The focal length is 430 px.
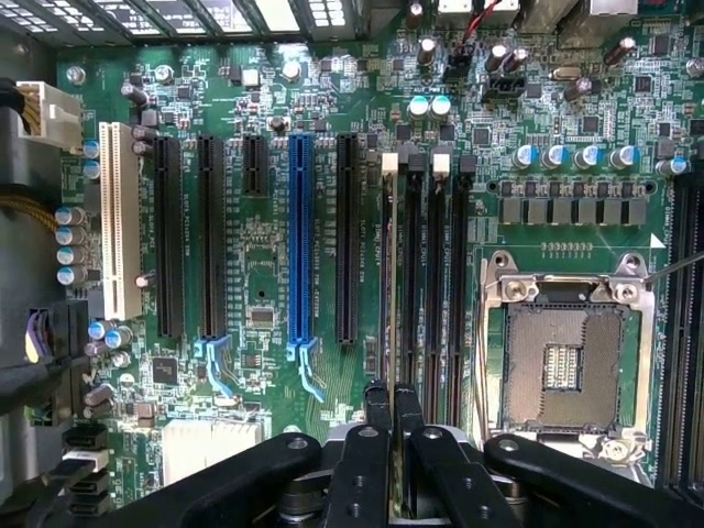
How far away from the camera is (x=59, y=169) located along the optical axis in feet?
0.656

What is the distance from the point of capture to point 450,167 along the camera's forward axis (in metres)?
0.186

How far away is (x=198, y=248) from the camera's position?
0.198m

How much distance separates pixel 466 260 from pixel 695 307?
10.0cm

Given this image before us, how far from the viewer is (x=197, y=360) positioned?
0.203m

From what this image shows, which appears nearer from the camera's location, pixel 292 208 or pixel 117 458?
pixel 292 208

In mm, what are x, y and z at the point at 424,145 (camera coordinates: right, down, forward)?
(32, -54, 189)

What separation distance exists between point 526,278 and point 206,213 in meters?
0.143

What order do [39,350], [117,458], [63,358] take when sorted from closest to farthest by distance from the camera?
[39,350] < [63,358] < [117,458]

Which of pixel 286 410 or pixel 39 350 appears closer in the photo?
pixel 39 350

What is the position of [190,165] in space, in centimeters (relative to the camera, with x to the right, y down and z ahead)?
(-7.3, -4.7, 19.6)

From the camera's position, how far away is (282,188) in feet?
0.639

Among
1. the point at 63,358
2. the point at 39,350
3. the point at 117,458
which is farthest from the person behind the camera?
the point at 117,458

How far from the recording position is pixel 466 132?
0.614 ft

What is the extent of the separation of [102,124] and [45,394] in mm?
110

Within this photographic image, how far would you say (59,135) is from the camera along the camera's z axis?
18.5 centimetres

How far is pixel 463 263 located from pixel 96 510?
0.209 meters

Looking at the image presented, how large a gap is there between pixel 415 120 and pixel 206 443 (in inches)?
6.80

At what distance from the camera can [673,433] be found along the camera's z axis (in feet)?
0.615

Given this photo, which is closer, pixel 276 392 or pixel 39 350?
pixel 39 350

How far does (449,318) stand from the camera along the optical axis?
0.191 m

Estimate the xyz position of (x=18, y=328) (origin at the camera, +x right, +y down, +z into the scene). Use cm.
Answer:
(-14.5, 2.6, 18.6)

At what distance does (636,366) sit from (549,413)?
4.3cm
